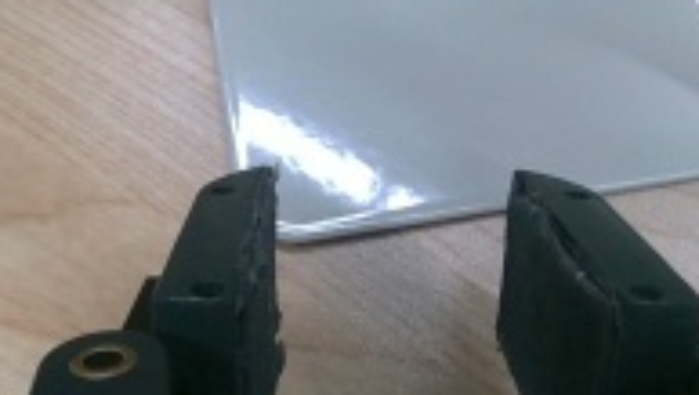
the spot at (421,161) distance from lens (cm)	13.0
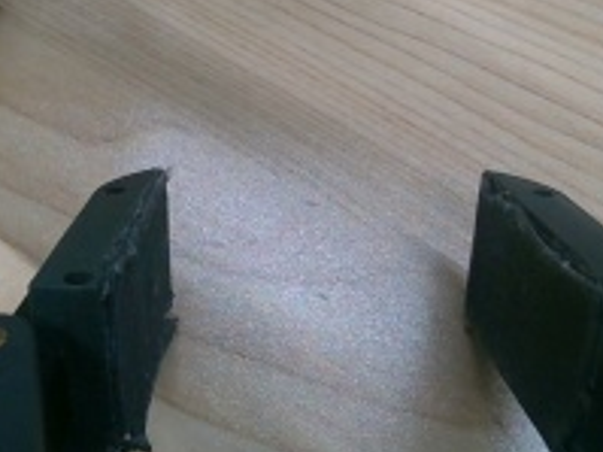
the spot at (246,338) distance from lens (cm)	10.6
